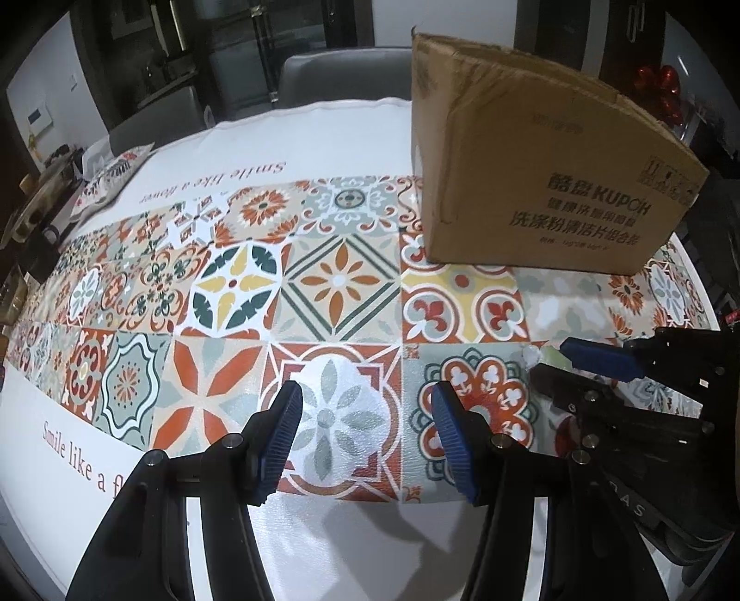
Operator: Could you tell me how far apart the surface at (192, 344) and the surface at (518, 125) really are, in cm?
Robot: 25.4 centimetres
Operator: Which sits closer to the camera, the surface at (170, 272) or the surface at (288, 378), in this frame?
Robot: the surface at (288, 378)
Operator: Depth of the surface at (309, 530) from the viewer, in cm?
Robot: 12.6 centimetres
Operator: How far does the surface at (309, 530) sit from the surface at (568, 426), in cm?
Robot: 17.2 centimetres
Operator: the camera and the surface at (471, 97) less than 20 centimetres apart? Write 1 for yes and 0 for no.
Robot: 1
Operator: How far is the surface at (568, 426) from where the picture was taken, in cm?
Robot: 14.1 centimetres
